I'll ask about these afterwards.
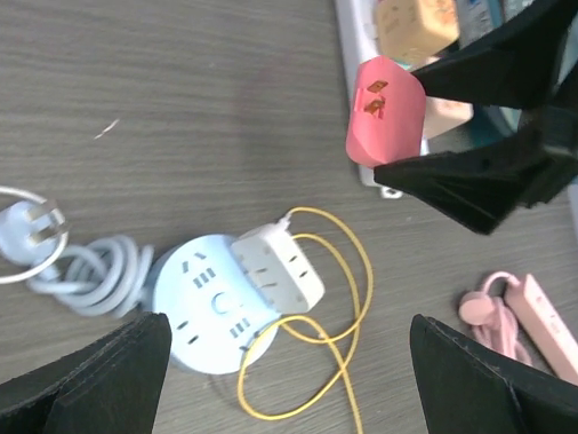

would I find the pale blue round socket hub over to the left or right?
left

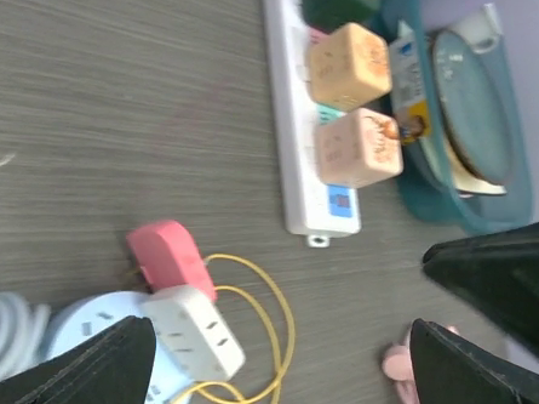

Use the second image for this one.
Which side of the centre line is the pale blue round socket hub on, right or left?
left

